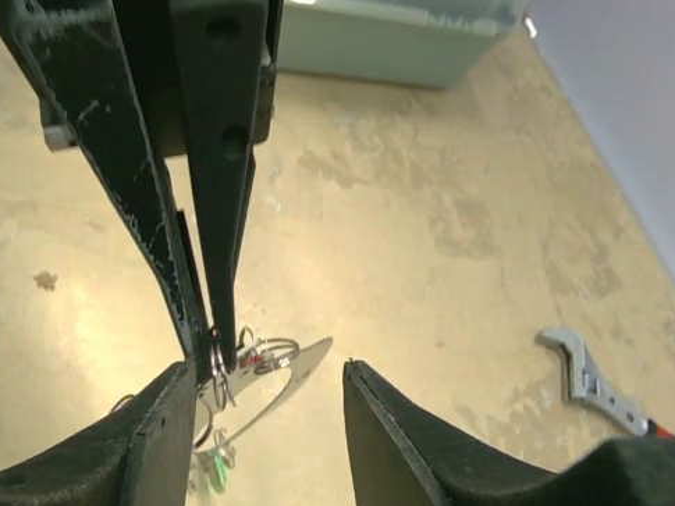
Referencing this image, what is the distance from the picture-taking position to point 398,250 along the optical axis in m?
0.573

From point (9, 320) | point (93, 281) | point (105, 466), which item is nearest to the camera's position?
point (105, 466)

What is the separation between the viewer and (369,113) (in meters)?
0.657

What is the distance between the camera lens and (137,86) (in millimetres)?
150

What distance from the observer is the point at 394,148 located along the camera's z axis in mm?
645

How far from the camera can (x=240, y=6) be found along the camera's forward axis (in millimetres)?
125

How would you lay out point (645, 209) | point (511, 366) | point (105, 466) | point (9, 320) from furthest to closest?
point (645, 209), point (511, 366), point (9, 320), point (105, 466)

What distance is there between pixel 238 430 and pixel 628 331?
42.7 cm

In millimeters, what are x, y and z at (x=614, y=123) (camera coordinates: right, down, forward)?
(351, -167, 803)

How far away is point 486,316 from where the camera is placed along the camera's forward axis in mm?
575

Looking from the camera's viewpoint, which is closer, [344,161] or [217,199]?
[217,199]

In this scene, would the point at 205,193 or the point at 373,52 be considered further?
the point at 373,52

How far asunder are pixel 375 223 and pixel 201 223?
41.9cm

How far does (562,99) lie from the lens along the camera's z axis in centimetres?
82.3

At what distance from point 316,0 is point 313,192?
172 millimetres

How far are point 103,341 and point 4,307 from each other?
0.237 feet

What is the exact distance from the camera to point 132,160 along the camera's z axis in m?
0.149

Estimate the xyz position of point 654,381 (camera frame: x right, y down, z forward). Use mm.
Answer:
(307, 125, 620)

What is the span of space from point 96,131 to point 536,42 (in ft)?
2.847

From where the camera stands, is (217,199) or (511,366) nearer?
(217,199)

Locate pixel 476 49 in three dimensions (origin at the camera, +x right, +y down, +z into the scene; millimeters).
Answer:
(147, -218, 656)

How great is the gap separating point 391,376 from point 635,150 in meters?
0.482

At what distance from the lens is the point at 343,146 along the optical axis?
614 millimetres
